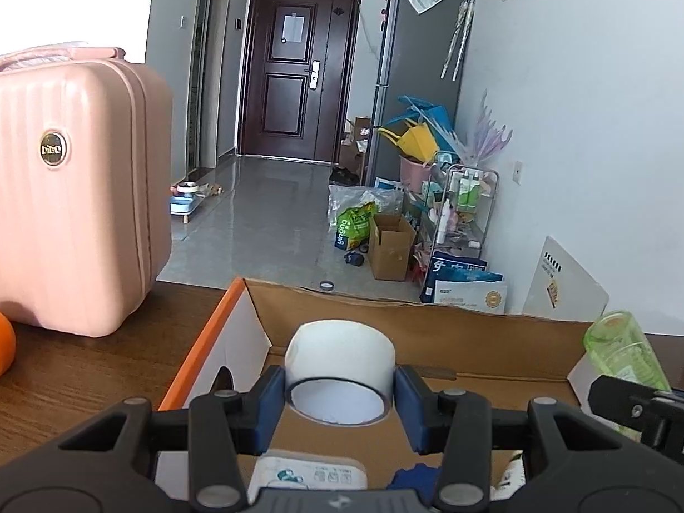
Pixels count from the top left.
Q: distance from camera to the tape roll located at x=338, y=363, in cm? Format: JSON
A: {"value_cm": 14.2}
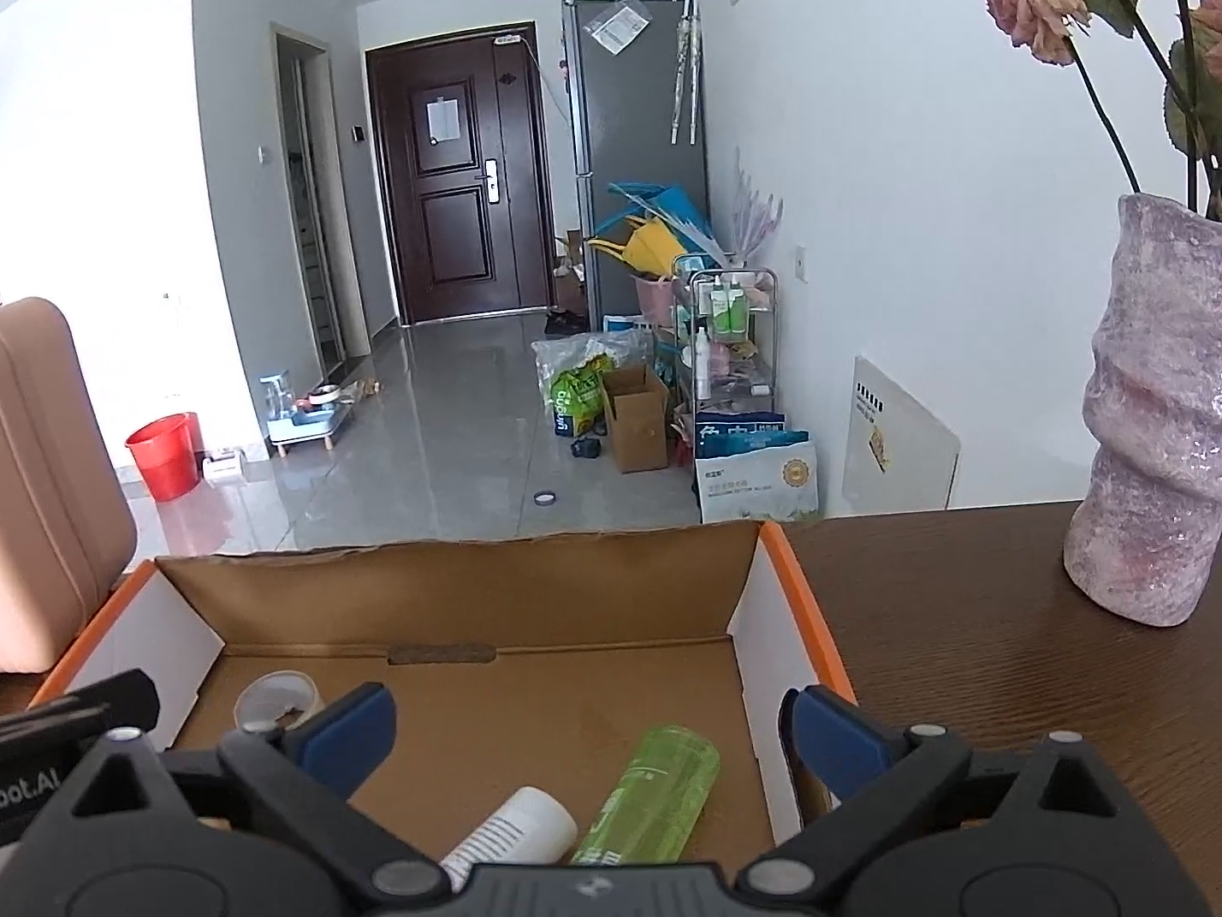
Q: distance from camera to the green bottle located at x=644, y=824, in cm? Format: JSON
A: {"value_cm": 19.5}
